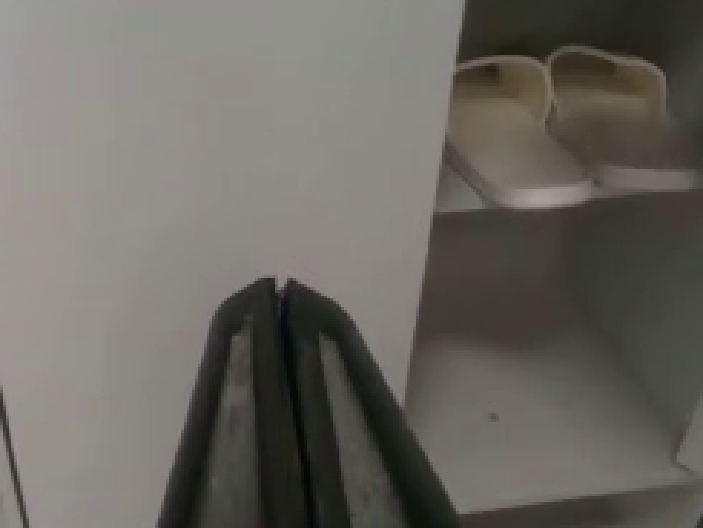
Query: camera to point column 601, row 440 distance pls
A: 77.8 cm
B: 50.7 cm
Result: A
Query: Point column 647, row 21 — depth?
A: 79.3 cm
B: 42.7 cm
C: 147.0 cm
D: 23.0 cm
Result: A
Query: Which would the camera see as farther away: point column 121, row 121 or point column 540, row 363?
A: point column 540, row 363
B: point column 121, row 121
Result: A
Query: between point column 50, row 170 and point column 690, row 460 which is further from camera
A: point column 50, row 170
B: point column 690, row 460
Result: B
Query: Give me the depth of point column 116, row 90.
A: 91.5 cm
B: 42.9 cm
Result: B
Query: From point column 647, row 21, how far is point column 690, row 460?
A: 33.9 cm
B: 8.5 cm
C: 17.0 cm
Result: A
